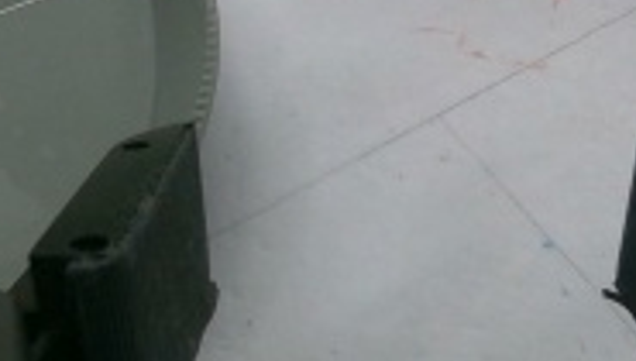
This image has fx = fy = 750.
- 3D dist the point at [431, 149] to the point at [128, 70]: 7.8 cm.
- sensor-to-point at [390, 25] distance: 20.4 cm.
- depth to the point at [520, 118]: 18.6 cm.
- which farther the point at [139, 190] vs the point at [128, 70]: The point at [128, 70].
